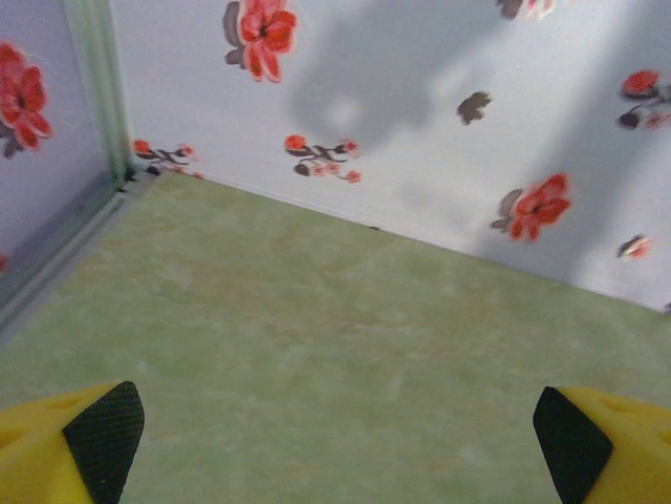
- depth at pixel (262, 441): 15 inches.
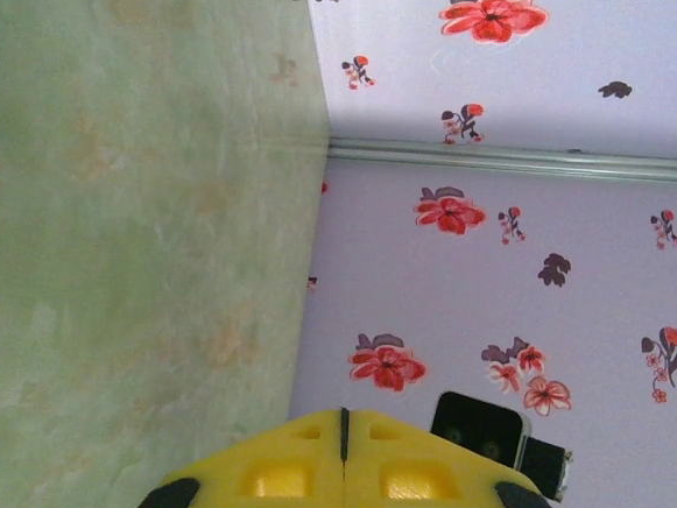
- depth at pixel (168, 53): 10 inches.
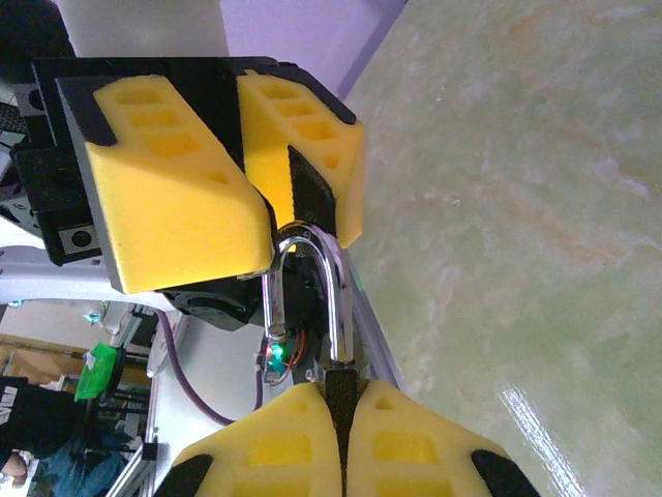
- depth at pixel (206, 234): 3 inches.
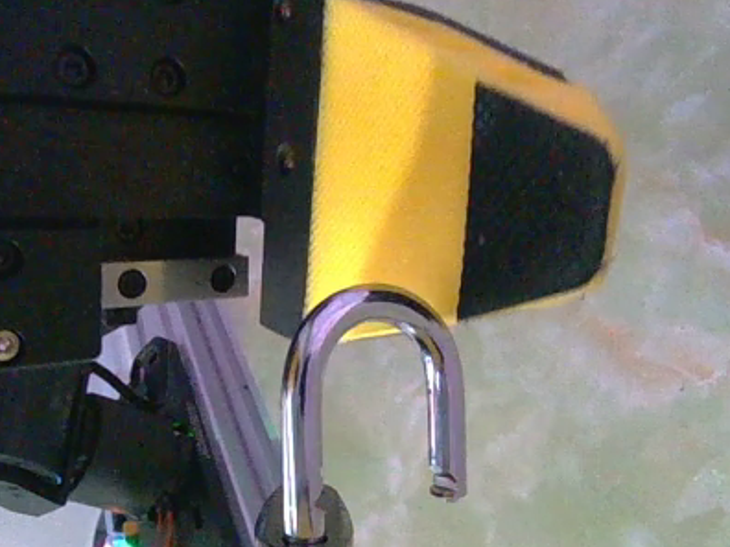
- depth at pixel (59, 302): 5 inches.
